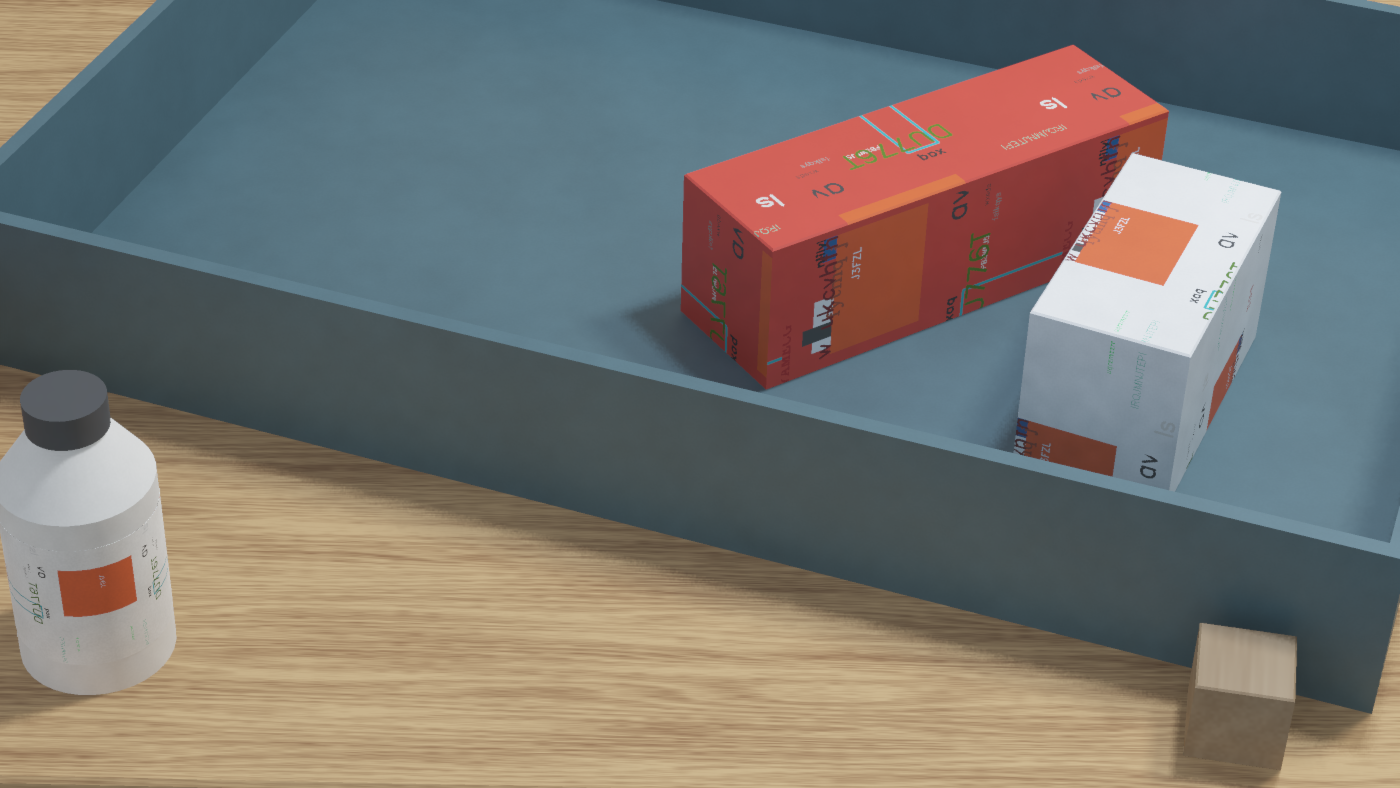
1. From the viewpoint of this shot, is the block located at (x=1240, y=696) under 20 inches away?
No
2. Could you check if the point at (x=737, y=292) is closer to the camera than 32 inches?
No
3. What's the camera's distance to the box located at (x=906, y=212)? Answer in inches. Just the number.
46.3
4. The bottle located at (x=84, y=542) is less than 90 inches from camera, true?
Yes
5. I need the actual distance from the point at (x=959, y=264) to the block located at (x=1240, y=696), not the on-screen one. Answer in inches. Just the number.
11.0
